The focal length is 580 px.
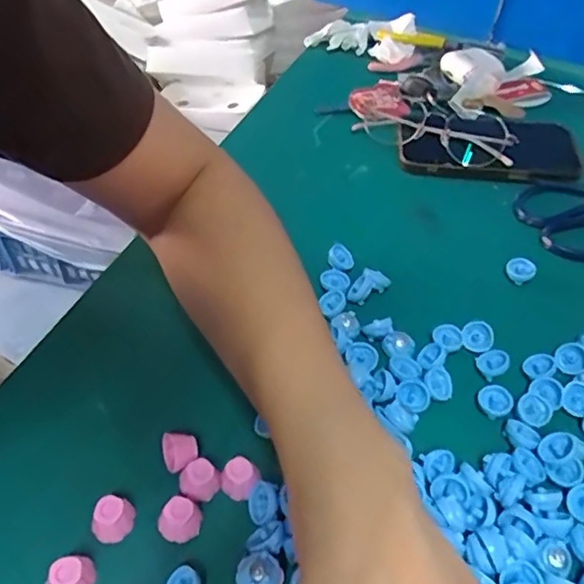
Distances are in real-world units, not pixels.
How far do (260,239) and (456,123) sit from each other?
11.18 inches

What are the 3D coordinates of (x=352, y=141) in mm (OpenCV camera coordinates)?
(51, -127, 497)

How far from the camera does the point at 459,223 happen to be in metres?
0.443

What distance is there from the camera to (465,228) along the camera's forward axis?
17.29 inches

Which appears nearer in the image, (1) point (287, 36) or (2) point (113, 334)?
(2) point (113, 334)

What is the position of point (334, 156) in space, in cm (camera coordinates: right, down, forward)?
(3.5, -11.3, 48.8)

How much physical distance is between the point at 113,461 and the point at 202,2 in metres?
0.949

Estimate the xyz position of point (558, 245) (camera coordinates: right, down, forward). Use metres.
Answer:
(0.194, -0.034, 0.425)

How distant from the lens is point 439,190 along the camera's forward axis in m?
0.467

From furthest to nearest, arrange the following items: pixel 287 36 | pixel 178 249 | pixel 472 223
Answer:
pixel 287 36 → pixel 472 223 → pixel 178 249

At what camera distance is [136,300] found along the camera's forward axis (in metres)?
0.358

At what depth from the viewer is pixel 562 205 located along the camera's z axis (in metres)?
0.454

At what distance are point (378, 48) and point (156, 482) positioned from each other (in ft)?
1.580

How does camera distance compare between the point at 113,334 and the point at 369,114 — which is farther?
the point at 369,114

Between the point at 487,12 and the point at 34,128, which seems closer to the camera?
the point at 34,128

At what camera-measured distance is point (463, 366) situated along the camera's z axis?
1.166 ft

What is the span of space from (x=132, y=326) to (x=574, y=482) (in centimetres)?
25.9

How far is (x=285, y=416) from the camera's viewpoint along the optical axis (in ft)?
0.741

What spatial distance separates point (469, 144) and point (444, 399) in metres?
0.242

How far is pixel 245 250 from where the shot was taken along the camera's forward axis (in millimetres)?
281

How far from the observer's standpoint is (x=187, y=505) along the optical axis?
0.277 metres

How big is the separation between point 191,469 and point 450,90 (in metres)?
0.428

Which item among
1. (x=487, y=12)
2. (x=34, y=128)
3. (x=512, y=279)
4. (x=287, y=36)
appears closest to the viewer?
(x=34, y=128)
